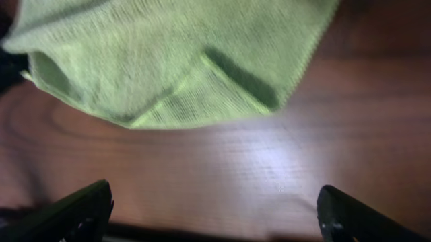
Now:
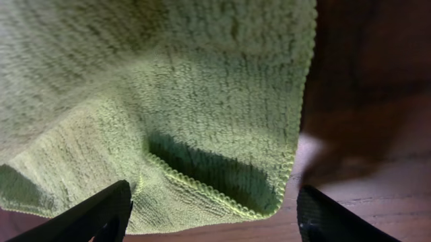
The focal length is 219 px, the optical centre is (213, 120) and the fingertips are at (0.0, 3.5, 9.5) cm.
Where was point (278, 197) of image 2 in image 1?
[281, 103]
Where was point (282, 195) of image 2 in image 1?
[284, 103]
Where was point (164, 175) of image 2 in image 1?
[214, 74]
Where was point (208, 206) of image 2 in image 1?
[236, 100]
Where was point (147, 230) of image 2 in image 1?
[172, 123]
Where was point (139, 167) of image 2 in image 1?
[184, 75]
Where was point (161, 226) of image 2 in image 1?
[185, 121]
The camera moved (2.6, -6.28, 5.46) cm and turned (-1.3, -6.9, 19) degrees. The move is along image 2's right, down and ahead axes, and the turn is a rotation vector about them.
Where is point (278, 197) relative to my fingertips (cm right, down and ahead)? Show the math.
Match in image 1: (281, 103)
Lens distortion: small
With the camera's turn undone = (281, 103) rotated by (1.3, 6.9, -19) degrees = (300, 70)
Shift in y = 70 − 197 = -127 px
Pixels from centre = 70 − 120 = -50 px
Depth = (focal length × move down − pixels from centre × move ahead) / shift = (219 × (-6.28) − (-50) × 5.46) / (-127) = (-1375.32 − (-273)) / (-127) = -1102.32 / (-127) = 8.7 cm
Right of the camera = (x − centre x) × depth / focal length = (278 − 213) × 8.7 / 219 = 2.6 cm
Down from the camera = (y − centre y) × depth / focal length = (197 − 120) × 8.7 / 219 = 3.1 cm
Offset = (right, down, depth) − fingertips = (2.6, 3.1, 8.7) − (0.0, 3.5, 9.5) = (2.6, -0.4, -0.8) cm
Would closing now pinch that exact spot? maybe
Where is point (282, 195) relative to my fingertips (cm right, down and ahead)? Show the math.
Match in image 1: (284, 103)
Lens distortion: small
With the camera's turn undone = (284, 103) rotated by (1.3, 6.9, -19) degrees = (303, 69)
Shift in y = 69 − 195 = -126 px
Pixels from centre = 69 − 120 = -51 px
Depth = (focal length × move down − pixels from centre × move ahead) / shift = (219 × (-6.28) − (-51) × 5.46) / (-126) = (-1375.32 − (-278.46)) / (-126) = -1096.86 / (-126) = 8.7 cm
Right of the camera = (x − centre x) × depth / focal length = (282 − 213) × 8.7 / 219 = 2.7 cm
Down from the camera = (y − centre y) × depth / focal length = (195 − 120) × 8.7 / 219 = 3.0 cm
Offset = (right, down, depth) − fingertips = (2.7, 3.0, 8.7) − (0.0, 3.5, 9.5) = (2.7, -0.5, -0.8) cm
Would closing now pinch that exact spot? maybe
